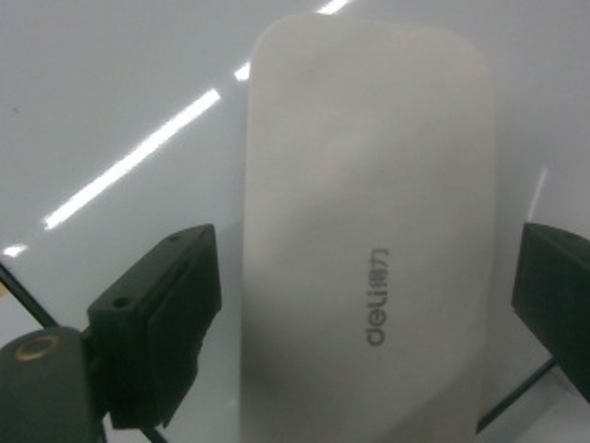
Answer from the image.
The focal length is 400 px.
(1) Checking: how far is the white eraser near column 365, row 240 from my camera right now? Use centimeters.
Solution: Around 8 cm
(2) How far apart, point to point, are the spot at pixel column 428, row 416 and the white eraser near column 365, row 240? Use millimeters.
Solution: Around 41 mm
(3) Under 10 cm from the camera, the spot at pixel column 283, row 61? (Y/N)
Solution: Y
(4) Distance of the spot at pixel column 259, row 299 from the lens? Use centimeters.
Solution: Around 8 cm
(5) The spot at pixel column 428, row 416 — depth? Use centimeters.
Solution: Around 8 cm
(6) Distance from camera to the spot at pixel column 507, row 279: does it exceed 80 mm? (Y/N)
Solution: Y
